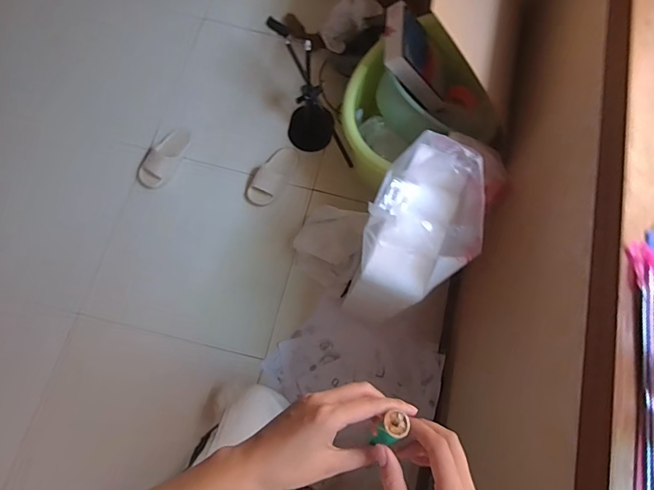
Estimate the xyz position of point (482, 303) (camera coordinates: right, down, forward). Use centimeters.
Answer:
(42.8, 16.1, 114.1)

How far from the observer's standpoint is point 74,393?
4.719 ft

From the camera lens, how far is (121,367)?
4.961ft

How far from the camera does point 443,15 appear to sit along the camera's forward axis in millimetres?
814

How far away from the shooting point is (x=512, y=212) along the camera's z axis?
3.478ft

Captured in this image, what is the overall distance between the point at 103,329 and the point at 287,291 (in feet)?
2.18

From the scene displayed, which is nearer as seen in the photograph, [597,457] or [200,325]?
[597,457]

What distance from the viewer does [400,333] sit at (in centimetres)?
138.1

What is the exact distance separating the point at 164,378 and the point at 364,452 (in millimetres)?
1370

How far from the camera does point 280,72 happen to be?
5.711ft

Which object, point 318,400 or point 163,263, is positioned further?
point 163,263

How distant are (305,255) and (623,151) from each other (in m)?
1.00

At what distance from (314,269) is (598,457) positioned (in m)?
1.02

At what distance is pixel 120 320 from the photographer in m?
1.59

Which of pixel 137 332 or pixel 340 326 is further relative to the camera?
pixel 137 332

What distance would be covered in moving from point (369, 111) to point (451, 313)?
0.73 meters

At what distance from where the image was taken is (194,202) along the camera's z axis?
66.94 inches

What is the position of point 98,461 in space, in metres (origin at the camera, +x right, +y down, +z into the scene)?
(-0.759, 0.723, 1.441)

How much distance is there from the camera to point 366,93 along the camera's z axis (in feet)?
4.58

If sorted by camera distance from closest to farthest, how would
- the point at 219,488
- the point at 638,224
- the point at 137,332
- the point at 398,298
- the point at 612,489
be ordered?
the point at 219,488 → the point at 612,489 → the point at 638,224 → the point at 398,298 → the point at 137,332

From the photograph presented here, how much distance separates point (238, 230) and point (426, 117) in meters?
0.78

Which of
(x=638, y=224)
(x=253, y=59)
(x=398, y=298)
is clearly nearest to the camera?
(x=638, y=224)

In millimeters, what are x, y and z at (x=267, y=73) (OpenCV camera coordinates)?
(-241, -697, 1744)
